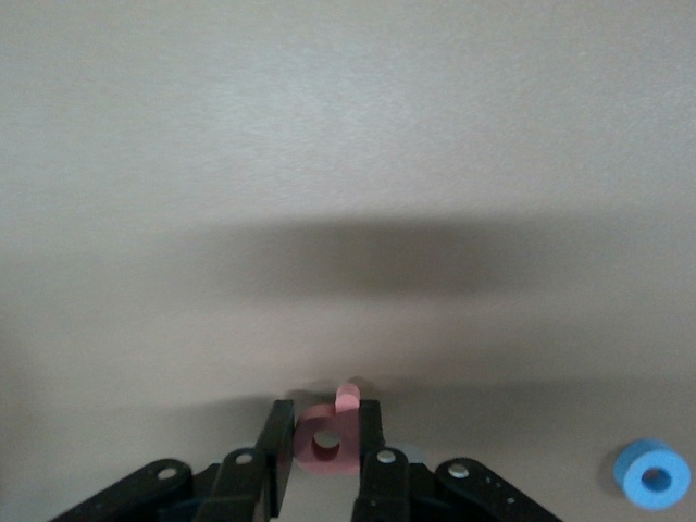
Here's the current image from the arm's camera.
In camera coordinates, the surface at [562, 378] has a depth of 162 mm.
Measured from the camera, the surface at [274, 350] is 163 mm away.
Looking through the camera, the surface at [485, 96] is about 144 mm away.
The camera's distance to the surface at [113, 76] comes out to 146 mm.
